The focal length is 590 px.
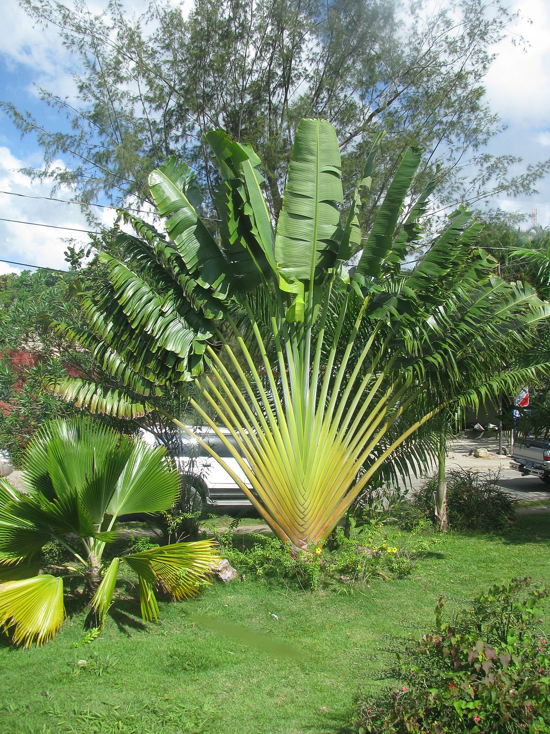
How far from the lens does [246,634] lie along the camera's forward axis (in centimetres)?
612

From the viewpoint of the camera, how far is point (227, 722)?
14.1ft

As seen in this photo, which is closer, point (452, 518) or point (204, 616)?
point (204, 616)

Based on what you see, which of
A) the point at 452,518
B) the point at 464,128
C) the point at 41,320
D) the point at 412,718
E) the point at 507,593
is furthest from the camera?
the point at 464,128

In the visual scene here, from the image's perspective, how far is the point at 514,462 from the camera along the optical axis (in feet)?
63.4

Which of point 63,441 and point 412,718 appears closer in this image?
point 412,718

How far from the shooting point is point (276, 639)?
597 cm

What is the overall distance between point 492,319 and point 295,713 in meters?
5.81

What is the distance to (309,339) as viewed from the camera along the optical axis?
320 inches

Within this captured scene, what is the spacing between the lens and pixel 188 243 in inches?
314

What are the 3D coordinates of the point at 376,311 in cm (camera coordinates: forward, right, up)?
(832, 143, 78)

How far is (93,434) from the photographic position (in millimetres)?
6562

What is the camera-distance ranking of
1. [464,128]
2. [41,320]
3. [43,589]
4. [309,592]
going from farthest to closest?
[464,128], [41,320], [309,592], [43,589]

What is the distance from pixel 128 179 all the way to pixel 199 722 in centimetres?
1227

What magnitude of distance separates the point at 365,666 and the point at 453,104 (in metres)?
13.9

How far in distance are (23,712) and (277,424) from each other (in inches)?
180

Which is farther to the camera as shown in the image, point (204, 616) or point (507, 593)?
point (204, 616)

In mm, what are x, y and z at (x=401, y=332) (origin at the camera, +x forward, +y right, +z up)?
(8156, 1741, 469)

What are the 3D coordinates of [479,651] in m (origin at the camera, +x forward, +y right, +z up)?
(3.10, 1.07, -1.49)

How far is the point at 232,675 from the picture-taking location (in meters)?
5.11

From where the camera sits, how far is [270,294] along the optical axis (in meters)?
8.28

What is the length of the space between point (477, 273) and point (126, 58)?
10928 mm

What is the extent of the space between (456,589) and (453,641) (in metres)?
4.43
